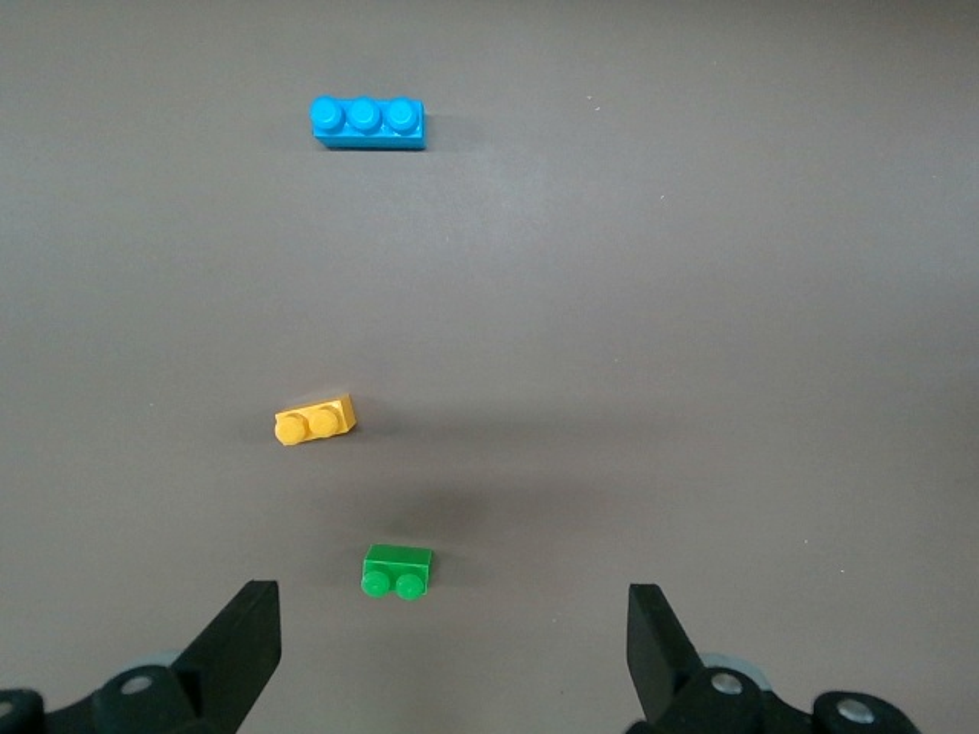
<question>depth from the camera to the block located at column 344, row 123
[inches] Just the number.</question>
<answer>20.0</answer>
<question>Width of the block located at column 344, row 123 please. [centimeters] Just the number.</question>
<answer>4.2</answer>
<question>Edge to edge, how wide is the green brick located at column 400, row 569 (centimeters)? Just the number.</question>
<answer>4.6</answer>
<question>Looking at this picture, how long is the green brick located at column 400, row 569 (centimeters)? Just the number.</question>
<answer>6.4</answer>
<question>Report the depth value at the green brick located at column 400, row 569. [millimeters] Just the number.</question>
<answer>564</answer>
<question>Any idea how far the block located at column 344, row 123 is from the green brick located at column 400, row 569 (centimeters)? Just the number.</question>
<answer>40.9</answer>
